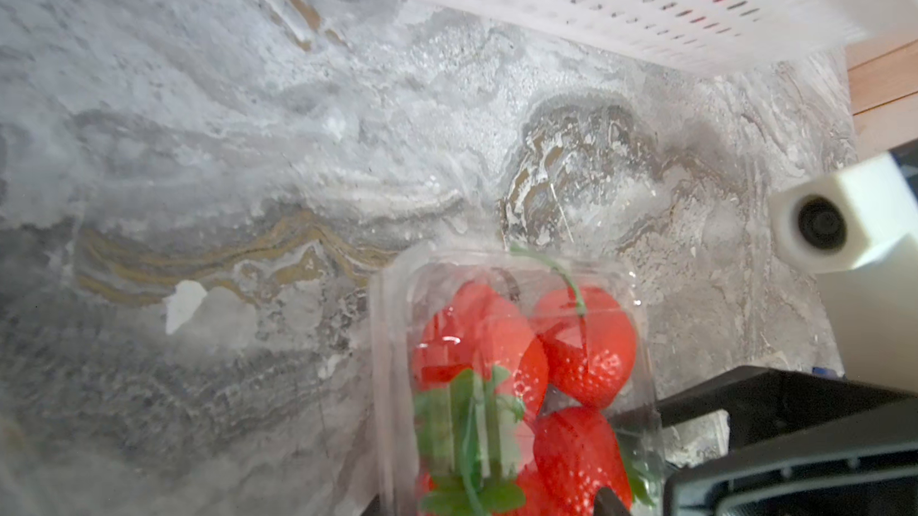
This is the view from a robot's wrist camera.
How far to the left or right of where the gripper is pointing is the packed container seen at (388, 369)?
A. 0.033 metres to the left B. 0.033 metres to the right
A
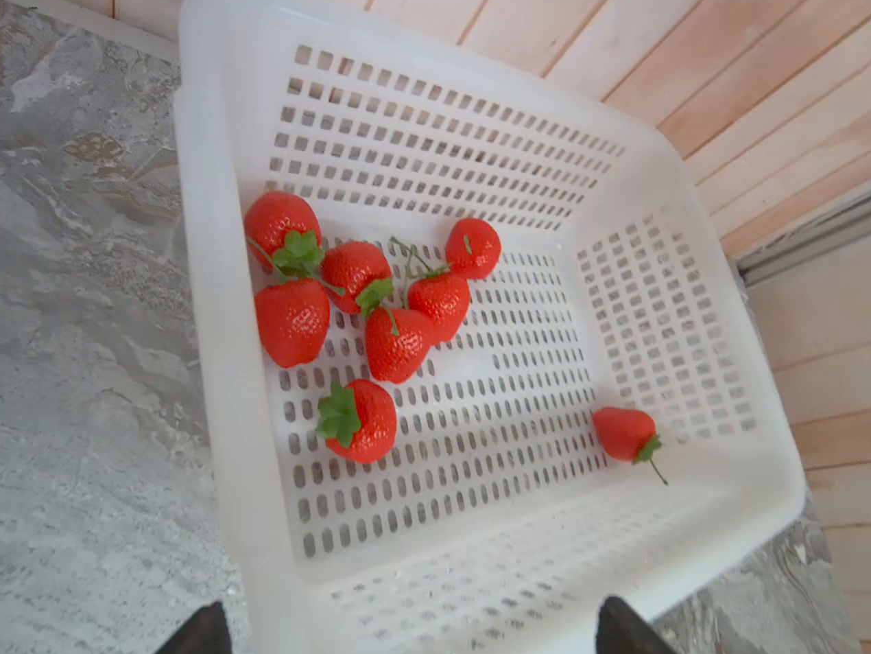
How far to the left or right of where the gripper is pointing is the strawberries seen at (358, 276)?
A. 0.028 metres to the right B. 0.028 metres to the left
B
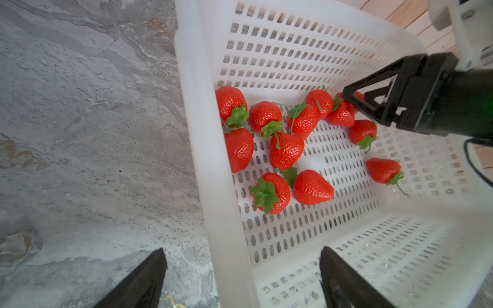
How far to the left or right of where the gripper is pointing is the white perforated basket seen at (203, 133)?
0.019 metres to the left.
